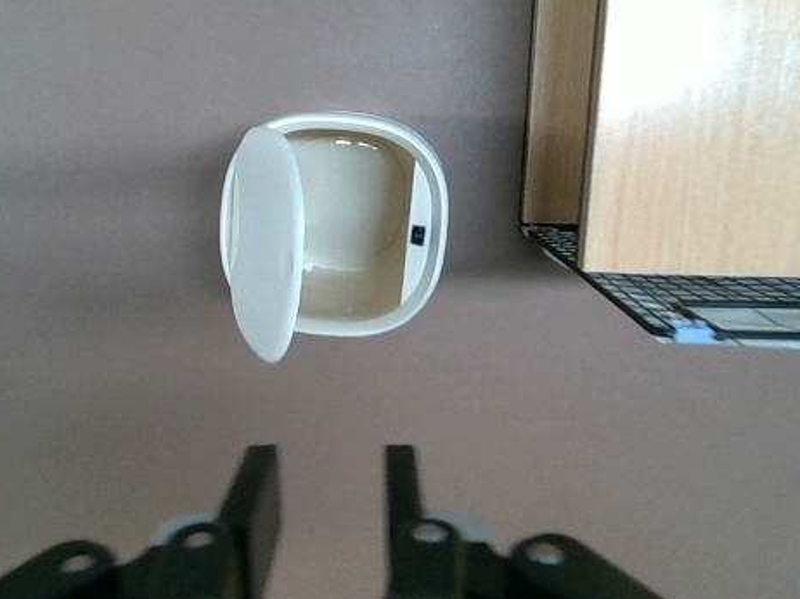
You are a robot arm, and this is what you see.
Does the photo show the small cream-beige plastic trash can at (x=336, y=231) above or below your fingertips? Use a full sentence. In the photo, the small cream-beige plastic trash can at (x=336, y=231) is above the fingertips.
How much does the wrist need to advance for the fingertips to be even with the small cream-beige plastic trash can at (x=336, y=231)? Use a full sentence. Counting only the direction the gripper points, the small cream-beige plastic trash can at (x=336, y=231) is ahead of the jaw tips by 35.7 centimeters.
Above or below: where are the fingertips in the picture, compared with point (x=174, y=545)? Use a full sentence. In the picture, the fingertips are above point (x=174, y=545).
